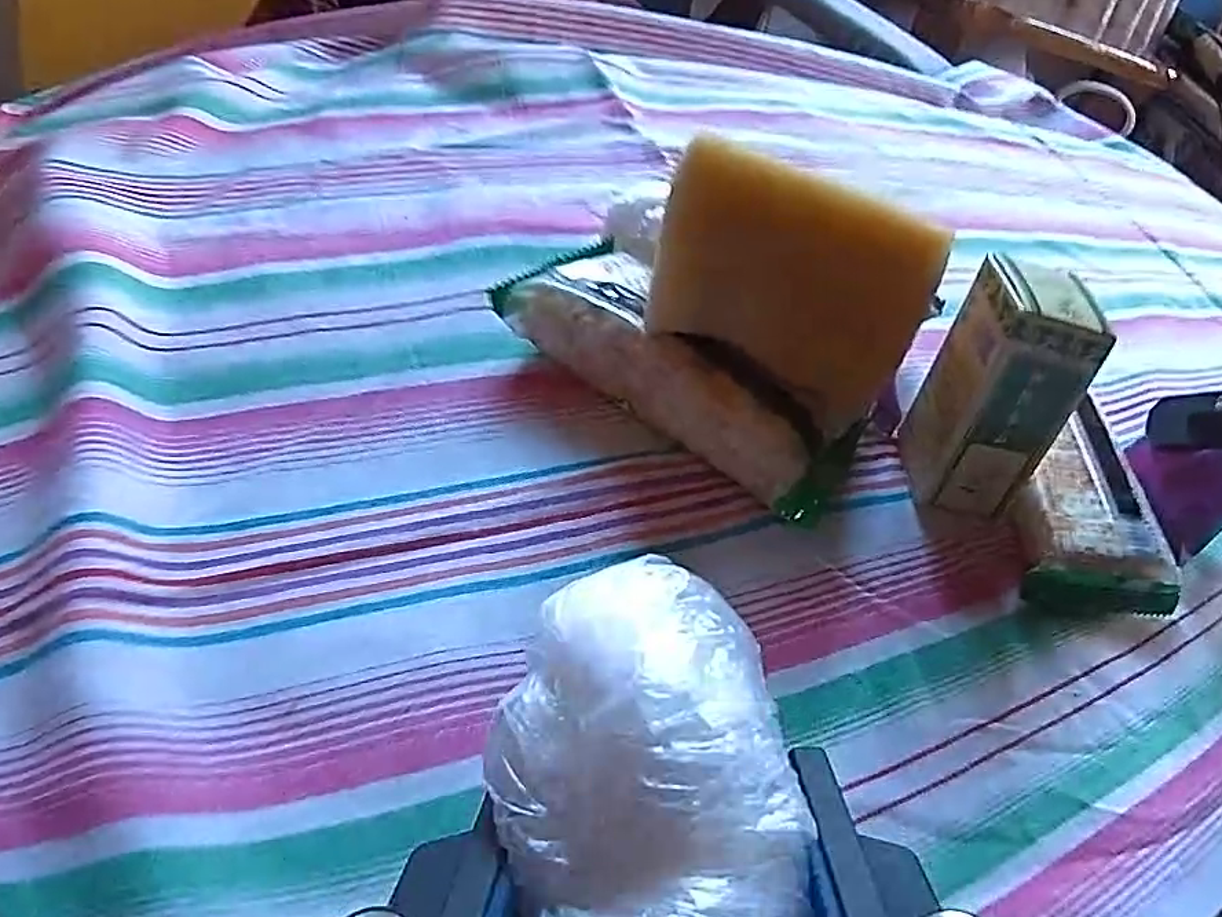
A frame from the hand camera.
1. For the part of the striped cloth near 201,500 to be kept by the crop, which half of the frame should be trimmed off, right or left? Return JSON.
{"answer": "right"}
2. If this photo were printed on thin paper and viewed from the front, which side would the striped cloth near 201,500 be on, right or left? Return JSON.
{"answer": "left"}
